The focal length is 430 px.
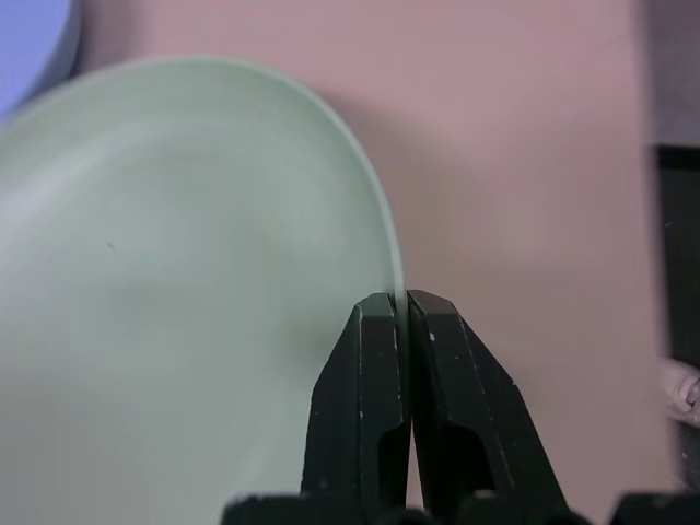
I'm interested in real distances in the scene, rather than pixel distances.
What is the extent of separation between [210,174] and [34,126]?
70mm

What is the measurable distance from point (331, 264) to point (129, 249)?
7.3cm

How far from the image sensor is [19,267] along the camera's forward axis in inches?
6.14

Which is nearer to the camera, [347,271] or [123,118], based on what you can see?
[347,271]

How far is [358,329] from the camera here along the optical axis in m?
0.079

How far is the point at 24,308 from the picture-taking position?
0.496ft

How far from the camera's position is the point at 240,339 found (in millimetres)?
125

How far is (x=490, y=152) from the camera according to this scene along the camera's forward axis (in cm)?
14.5

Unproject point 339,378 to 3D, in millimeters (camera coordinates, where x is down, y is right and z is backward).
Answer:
(19, -1, -70)

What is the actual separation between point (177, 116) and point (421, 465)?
135mm

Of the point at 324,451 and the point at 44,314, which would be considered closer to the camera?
the point at 324,451

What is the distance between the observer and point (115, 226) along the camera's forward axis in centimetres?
15.1

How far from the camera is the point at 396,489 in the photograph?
64 mm

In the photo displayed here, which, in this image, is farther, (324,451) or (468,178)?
(468,178)

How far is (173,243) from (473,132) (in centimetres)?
10.8

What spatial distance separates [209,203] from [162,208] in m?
0.019

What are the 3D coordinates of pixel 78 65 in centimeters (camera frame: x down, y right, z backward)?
(-9.1, -12.1, -19.4)

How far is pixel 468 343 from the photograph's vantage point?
0.075 meters

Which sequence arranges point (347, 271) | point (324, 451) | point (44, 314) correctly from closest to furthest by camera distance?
point (324, 451) → point (347, 271) → point (44, 314)

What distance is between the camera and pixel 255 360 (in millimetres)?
122

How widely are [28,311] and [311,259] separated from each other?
0.106m

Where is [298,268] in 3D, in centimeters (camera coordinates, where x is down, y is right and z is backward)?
(0.1, -1.3, -12.7)

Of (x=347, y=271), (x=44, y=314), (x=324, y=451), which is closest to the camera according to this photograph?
(x=324, y=451)
